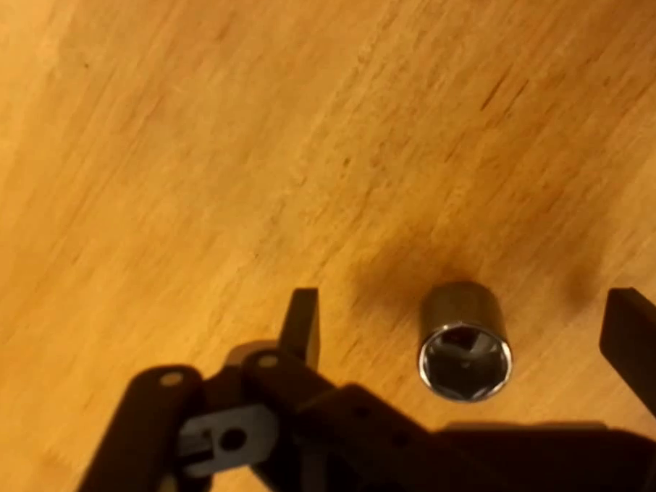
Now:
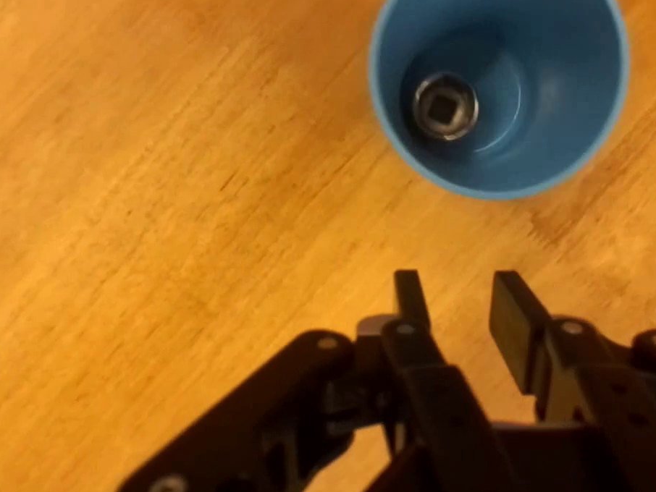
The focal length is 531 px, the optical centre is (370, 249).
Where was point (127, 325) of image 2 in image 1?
[365, 316]
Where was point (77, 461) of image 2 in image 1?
hidden
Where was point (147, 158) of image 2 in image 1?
[363, 75]
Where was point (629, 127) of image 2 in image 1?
out of view
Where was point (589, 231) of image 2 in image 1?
out of view
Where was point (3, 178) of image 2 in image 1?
[164, 138]
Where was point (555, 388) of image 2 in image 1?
on the gripper
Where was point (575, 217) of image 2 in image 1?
out of view
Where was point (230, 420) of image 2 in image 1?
on the gripper
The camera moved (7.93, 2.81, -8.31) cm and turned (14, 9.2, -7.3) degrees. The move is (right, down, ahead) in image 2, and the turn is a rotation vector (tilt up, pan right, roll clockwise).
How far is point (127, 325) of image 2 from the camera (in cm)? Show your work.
Same point in image 1: (365, 316)
Lens distortion: small
Corrected for the turn = (365, 316) rotated by (-14, -9.2, 7.3) degrees = (258, 450)
Parallax in x = 258 − 127 = 131 px
Pixels from centre = 258 − 370 = -112 px
Depth = (focal length × move right − pixels from centre × move ahead) ÷ parallax = (531 × 7.93 − (-112) × (-8.31)) ÷ 131 = (4210.83 − 930.72) ÷ 131 = 3280.11 ÷ 131 = 25.0 cm
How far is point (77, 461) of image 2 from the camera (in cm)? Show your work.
Same point in image 1: hidden, so can't triangulate
Depth by eye ≈ 25.8 cm
